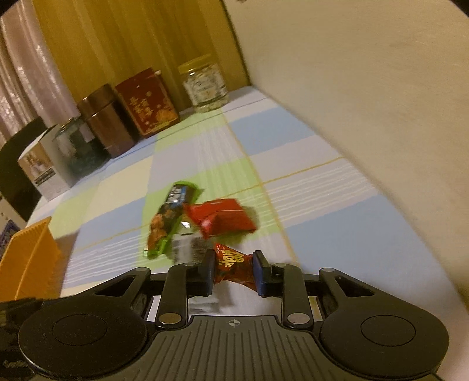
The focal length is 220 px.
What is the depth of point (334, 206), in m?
0.212
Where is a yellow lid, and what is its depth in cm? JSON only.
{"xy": [204, 60], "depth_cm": 43.7}
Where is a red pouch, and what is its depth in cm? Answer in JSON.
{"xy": [222, 216], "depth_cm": 20.8}
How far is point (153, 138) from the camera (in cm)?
51.7
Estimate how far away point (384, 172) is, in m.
0.188
